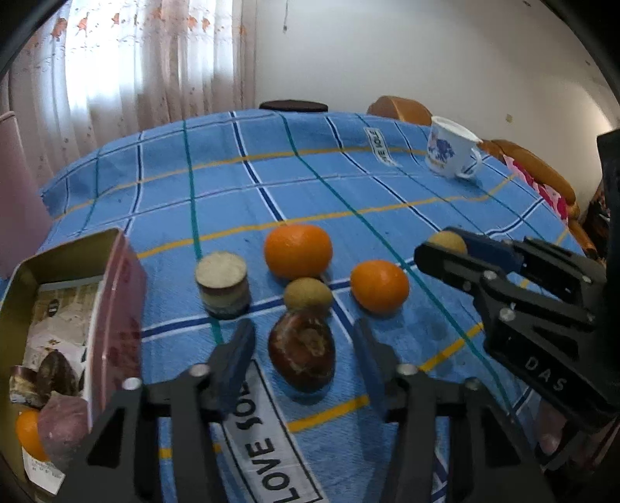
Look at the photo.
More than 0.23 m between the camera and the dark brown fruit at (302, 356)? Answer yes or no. no
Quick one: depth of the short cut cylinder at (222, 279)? 13.0 cm
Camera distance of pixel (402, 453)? 4.1 cm
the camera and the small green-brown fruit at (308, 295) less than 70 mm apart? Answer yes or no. no
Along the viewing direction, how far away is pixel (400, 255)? 19.4 cm
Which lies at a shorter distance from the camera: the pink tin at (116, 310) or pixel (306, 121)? the pink tin at (116, 310)
